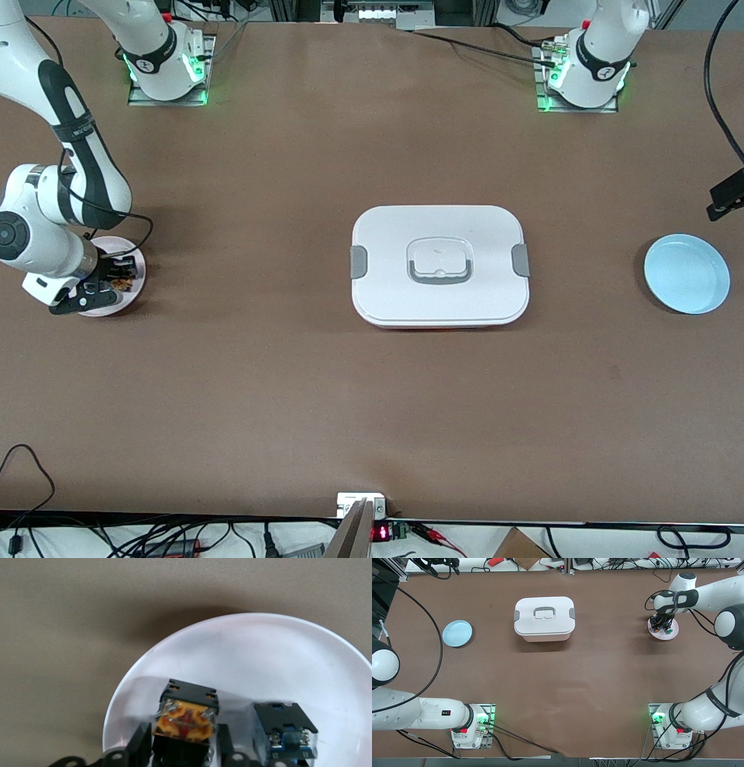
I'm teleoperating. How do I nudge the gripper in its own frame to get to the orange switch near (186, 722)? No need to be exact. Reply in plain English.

The hand-frame displacement from the fingertips to the orange switch near (186, 722) is 0 centimeters to the right, 2 centimeters up and 3 centimeters back.

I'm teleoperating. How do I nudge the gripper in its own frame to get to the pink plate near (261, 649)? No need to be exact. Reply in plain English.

The hand-frame displacement from the fingertips to the pink plate near (261, 649) is 5 centimeters to the right, 6 centimeters up and 1 centimeter back.

